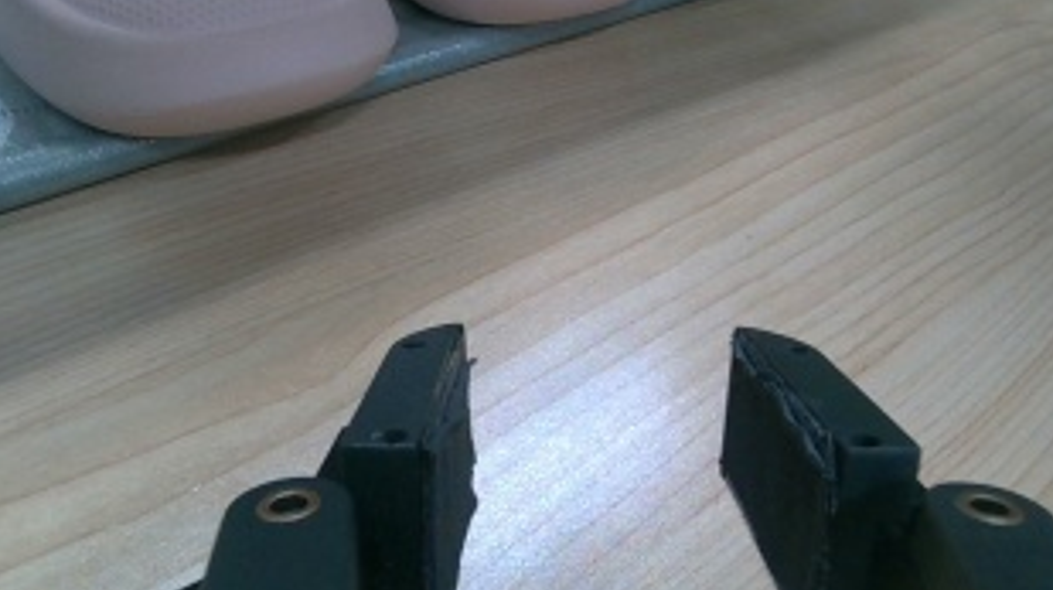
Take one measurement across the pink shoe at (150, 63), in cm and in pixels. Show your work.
True span ≈ 8.1 cm
Opposite edges: (8, 63), (379, 63)
Apparent span = 379 − 8 = 371 px
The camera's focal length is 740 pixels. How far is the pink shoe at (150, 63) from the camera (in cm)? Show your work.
Depth = focal length × true span ÷ apparent span = 740 × 8.1 ÷ 371 = 16.2 cm
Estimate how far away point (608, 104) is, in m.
0.228
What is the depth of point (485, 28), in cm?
22.4
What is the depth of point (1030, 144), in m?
0.264
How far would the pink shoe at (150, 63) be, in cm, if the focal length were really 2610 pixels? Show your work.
Depth = focal length × true span ÷ apparent span = 2610 × 8.1 ÷ 371 = 57.0 cm
